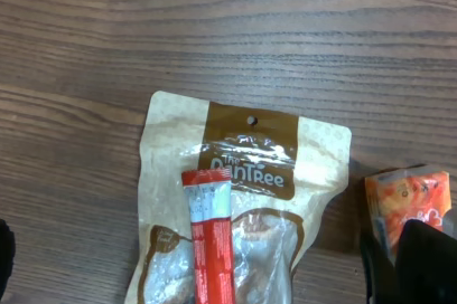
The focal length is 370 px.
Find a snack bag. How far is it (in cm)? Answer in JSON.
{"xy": [407, 192], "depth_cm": 26.0}
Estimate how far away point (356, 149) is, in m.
0.283
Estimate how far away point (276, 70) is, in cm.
27.8
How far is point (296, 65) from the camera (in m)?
0.278
